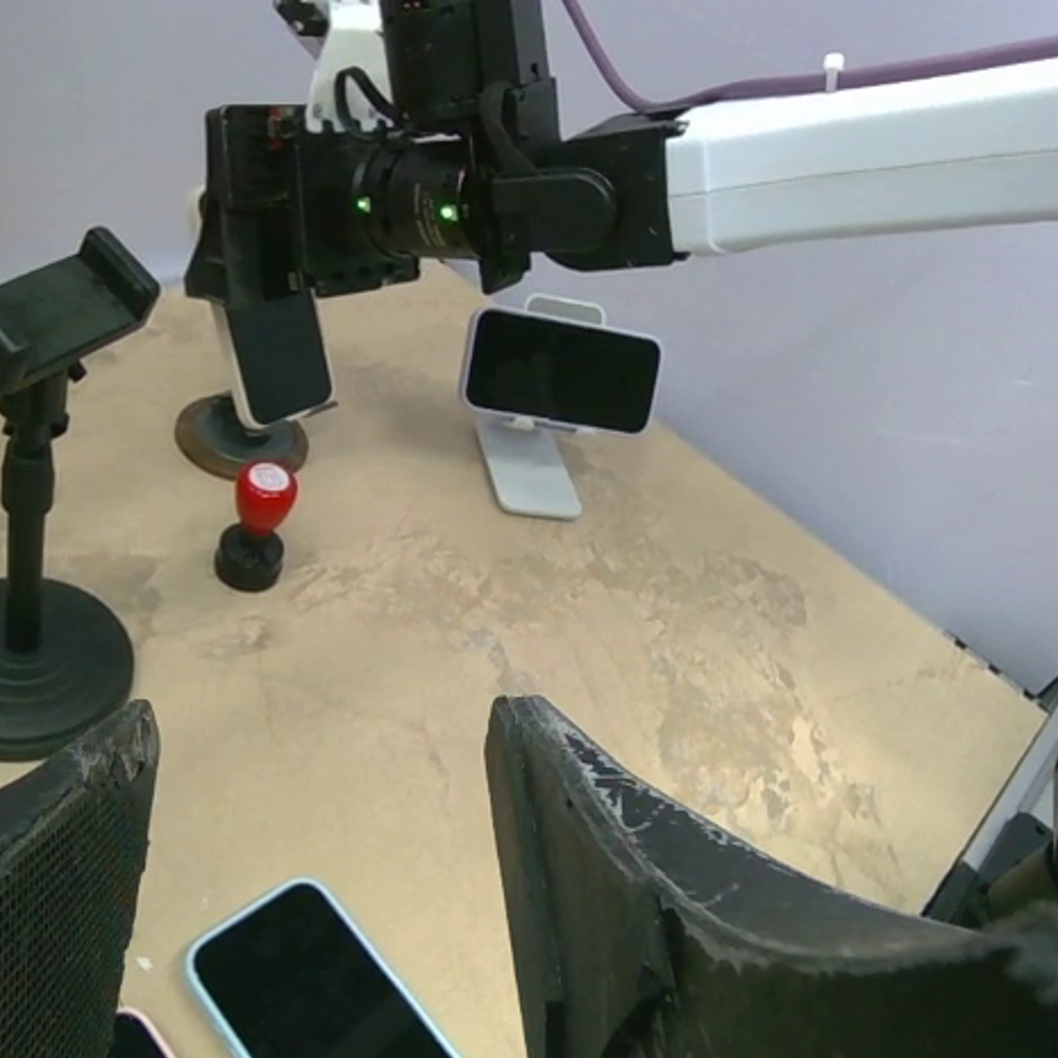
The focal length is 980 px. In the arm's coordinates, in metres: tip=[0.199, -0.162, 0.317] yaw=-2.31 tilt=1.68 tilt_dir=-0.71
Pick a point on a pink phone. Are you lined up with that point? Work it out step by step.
Pink phone: pixel (135, 1038)
Where the gripper would land if lowered straight down: below the image
Gap right in the image ≈ -0.022 m
Gap up in the image ≈ 0.068 m
Image right, in the arm's axes = (cos(yaw), sin(yaw)) = (cos(-2.31), sin(-2.31)) = (-0.674, -0.739)
Image up, in the arm's axes = (-sin(yaw), cos(yaw)) = (0.739, -0.674)
Move = gap right × image right + gap up × image up = -0.022 × (-0.674, -0.739) + 0.068 × (0.739, -0.674) = (0.065, -0.030) m
New position = tip + move = (0.199, -0.162) + (0.065, -0.030) = (0.264, -0.192) m
Length of the move = √(0.065² + (-0.030)²) = 0.072 m
Lined up (within 0.02 m)? 0.072 ≥ 0.02, so no
